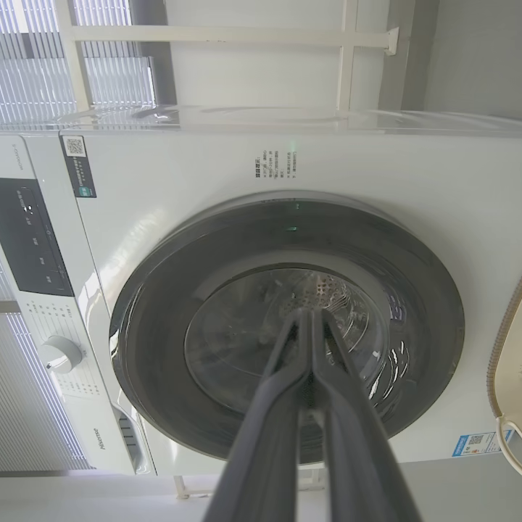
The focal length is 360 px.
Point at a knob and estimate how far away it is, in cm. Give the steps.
Pixel: (58, 352)
Edge pixels: (44, 366), (73, 342)
Size in the image = √((73 - 44)² + (366 - 342)²) = 38 px
Actual size ≈ 5.6 cm
Distance = focal length × actual size / size in the image = 360 × 5.6 / 38 = 53.1 cm
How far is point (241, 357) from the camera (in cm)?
56.9
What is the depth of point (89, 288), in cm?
45.9
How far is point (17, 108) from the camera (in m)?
1.249
